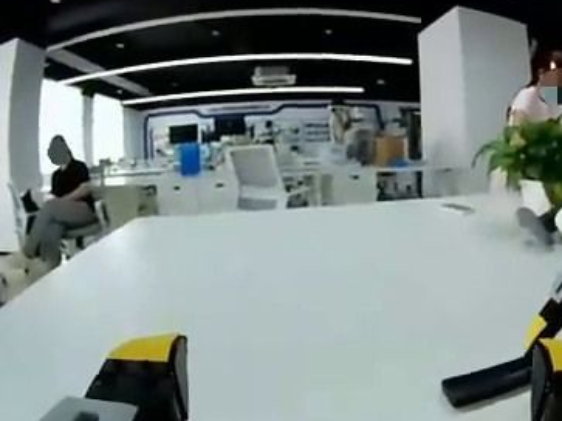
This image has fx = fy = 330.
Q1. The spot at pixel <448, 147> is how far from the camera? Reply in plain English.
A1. The spot at pixel <448, 147> sits about 297 centimeters away.

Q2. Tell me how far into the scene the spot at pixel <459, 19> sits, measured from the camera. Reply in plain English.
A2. Its depth is about 248 centimeters.

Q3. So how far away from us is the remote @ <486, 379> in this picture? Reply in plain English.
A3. Estimated at 22 centimeters.

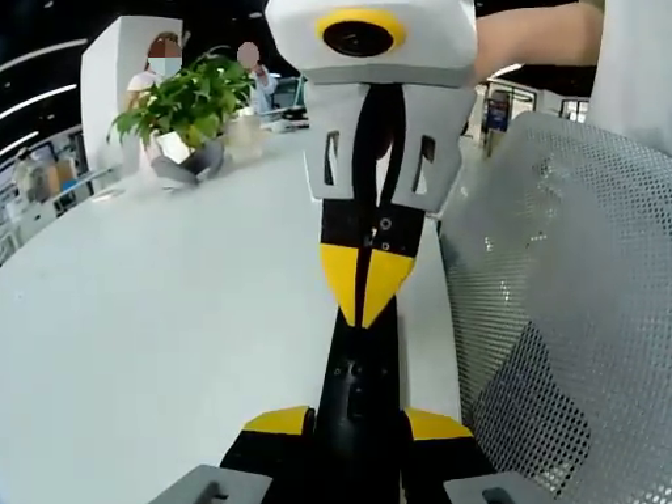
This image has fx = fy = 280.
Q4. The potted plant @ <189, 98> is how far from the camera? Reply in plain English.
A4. The potted plant @ <189, 98> sits about 49 centimeters away.

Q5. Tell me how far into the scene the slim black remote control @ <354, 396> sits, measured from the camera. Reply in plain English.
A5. Its depth is about 12 centimeters.

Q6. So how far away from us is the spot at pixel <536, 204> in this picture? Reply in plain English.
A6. Estimated at 16 centimeters.

